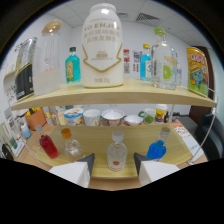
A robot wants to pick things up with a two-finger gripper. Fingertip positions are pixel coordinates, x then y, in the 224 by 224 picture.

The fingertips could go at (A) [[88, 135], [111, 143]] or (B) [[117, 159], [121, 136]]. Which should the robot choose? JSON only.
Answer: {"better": "B", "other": "finger_hits_object"}

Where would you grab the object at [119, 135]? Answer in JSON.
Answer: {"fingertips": [[103, 145], [130, 148]]}

